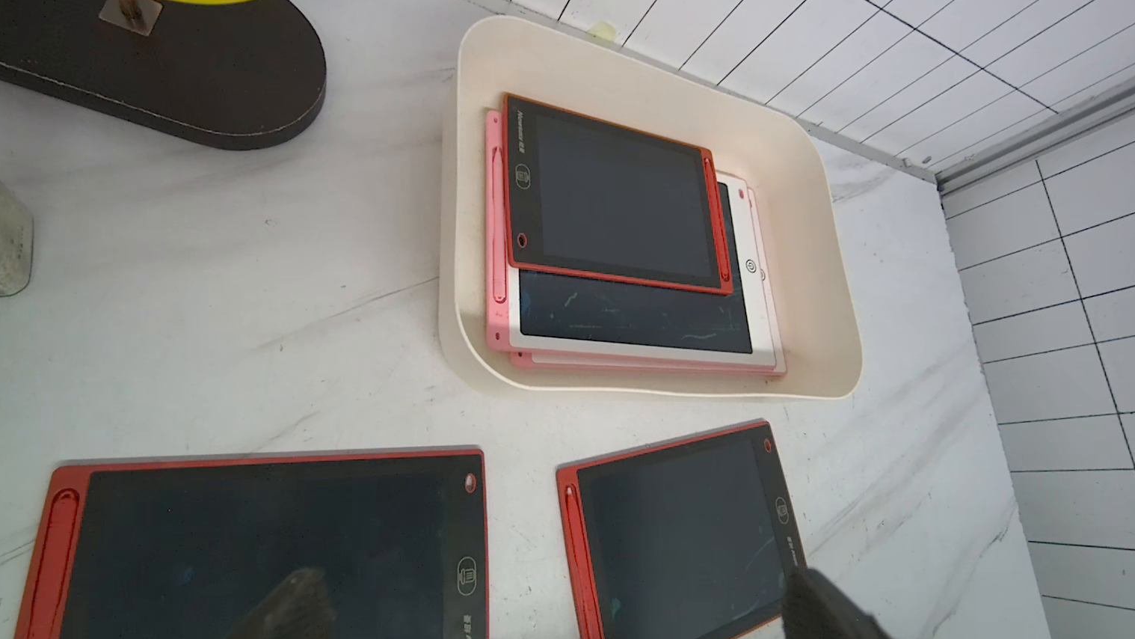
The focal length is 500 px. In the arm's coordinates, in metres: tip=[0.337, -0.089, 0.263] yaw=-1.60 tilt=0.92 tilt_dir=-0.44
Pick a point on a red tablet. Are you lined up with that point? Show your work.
Red tablet: at (677, 515)
Spot straight below the gripper: (356, 530)
Offset right in the image ≈ 0.238 m
Offset up in the image ≈ 0.005 m
Image right, in the arm's axes = (cos(yaw), sin(yaw)) = (cos(-1.60), sin(-1.60)) = (-0.029, -1.000)
Image up, in the arm's axes = (-sin(yaw), cos(yaw)) = (1.000, -0.029)
Move = offset right × image right + offset up × image up = 0.238 × (-0.029, -1.000) + 0.005 × (1.000, -0.029) = (-0.002, -0.238) m
Goal = tip + move = (0.337, -0.089) + (-0.002, -0.238) = (0.335, -0.327) m
Distance to move = √((-0.002)² + (-0.238)²) = 0.238 m
Lined up (within 0.02 m)? 0.238 ≥ 0.02, so no
